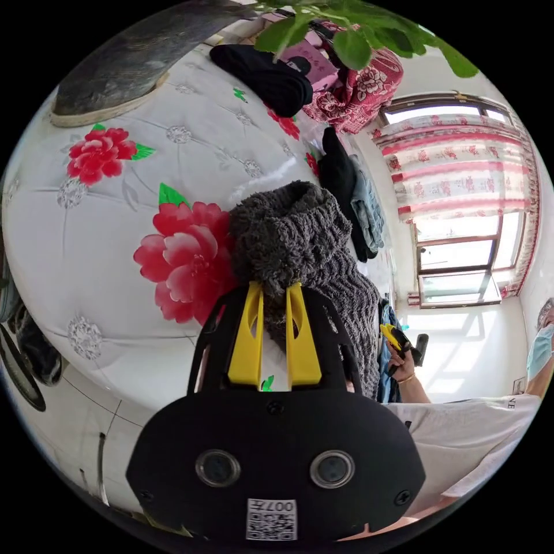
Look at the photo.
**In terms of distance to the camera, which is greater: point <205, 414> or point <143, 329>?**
point <143, 329>

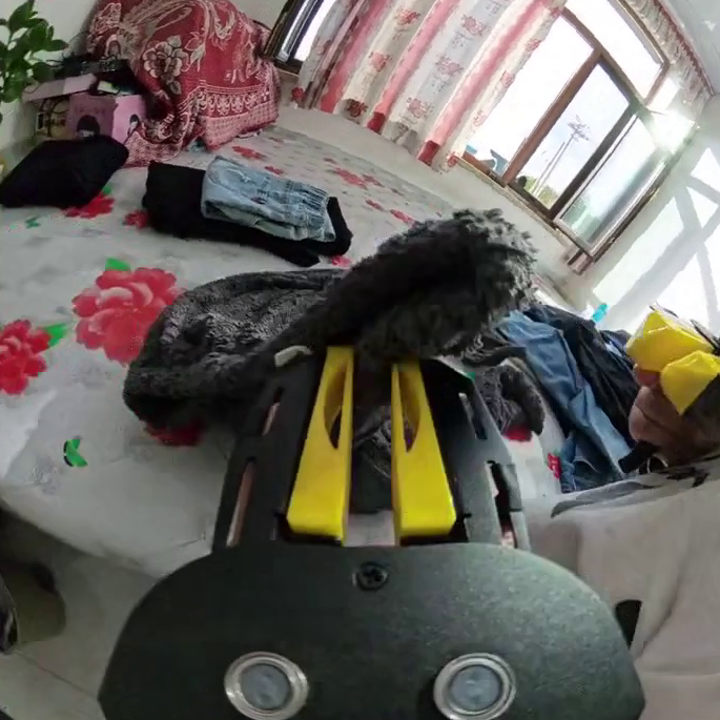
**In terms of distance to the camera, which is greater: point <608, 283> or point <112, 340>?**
point <608, 283>

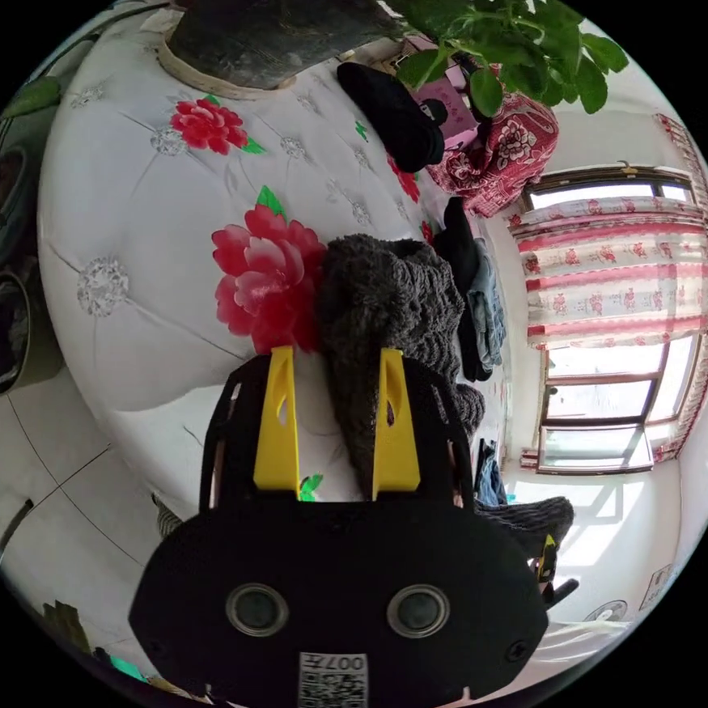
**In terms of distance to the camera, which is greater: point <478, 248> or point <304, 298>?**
point <478, 248>

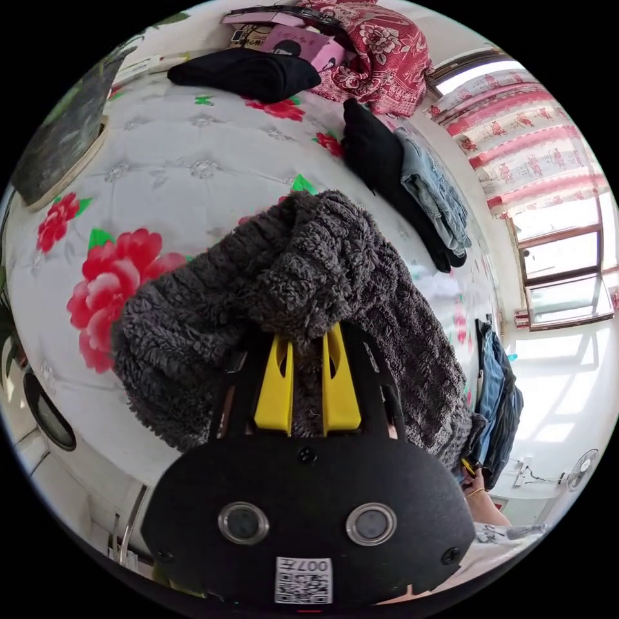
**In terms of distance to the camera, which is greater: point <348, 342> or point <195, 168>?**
point <195, 168>

